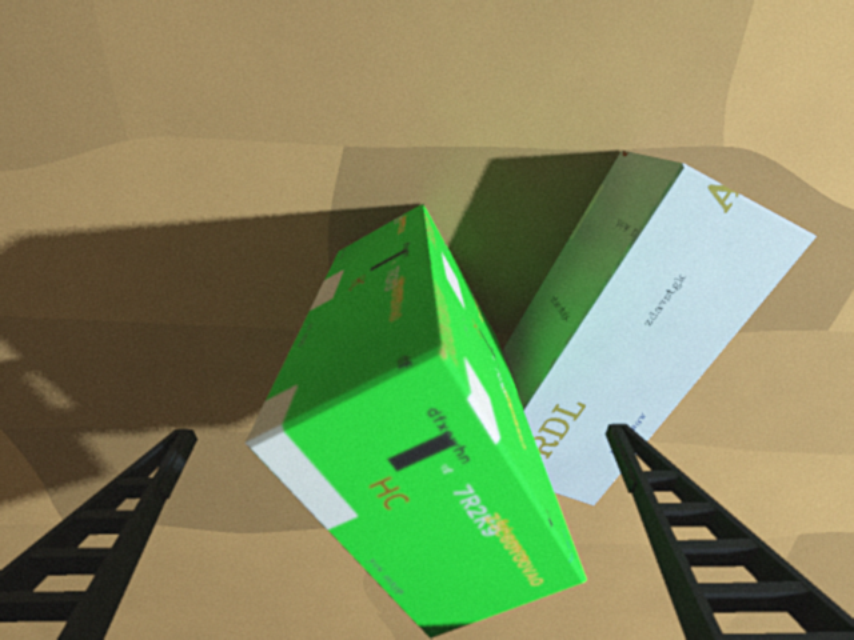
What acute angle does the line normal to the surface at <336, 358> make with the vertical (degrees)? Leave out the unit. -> 90
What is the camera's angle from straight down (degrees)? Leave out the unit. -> 26
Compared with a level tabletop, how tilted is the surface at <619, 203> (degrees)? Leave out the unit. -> 90
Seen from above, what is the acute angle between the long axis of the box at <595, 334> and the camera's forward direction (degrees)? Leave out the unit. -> 29
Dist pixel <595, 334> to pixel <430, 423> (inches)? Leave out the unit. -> 3.2
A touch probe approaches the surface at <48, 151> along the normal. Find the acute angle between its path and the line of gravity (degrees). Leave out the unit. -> 0
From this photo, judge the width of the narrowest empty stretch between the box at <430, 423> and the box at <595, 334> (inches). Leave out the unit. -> 0.2
